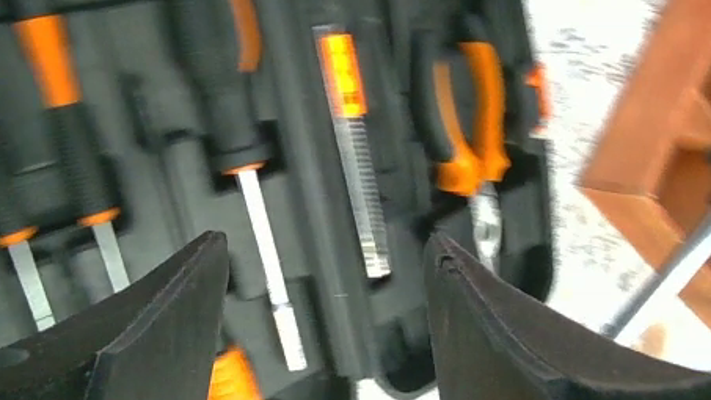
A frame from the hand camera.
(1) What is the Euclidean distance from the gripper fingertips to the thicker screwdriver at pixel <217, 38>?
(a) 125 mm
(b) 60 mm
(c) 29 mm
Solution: (a) 125 mm
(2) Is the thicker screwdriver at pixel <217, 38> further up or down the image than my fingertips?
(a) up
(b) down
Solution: (a) up
